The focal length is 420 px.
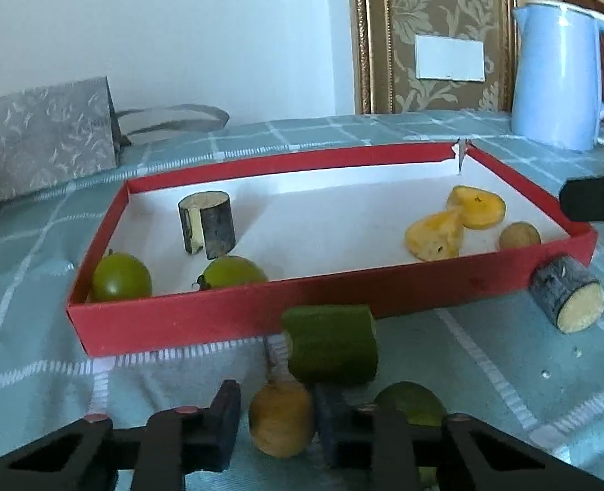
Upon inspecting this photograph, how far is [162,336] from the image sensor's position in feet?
0.631

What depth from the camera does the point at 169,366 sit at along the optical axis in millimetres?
189

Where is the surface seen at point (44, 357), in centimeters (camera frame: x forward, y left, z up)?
(19.0, 13.9, -5.8)

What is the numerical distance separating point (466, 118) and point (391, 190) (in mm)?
407

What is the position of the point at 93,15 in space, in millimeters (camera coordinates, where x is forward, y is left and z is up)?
(620, 372, 438)

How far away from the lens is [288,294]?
0.637ft

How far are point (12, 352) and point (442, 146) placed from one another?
393 mm

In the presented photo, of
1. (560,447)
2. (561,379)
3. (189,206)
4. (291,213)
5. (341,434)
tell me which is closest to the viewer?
(341,434)

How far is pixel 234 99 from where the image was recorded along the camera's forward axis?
0.777 metres

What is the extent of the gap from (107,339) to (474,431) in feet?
0.558

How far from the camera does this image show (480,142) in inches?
20.83

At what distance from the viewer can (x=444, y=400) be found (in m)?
0.164

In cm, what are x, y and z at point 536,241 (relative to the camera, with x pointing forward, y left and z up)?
(23.9, -15.1, 0.6)

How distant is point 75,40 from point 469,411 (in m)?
0.817

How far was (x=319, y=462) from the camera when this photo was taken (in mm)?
139

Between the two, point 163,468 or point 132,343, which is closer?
point 163,468

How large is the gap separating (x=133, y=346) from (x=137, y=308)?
0.025 metres

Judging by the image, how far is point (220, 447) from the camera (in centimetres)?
9.7

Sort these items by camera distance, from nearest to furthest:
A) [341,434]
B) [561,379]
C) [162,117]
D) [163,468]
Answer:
[163,468] → [341,434] → [561,379] → [162,117]

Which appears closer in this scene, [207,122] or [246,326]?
[246,326]

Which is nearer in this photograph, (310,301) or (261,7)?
(310,301)

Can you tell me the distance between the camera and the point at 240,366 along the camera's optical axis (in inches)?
7.44

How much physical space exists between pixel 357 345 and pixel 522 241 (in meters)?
0.152
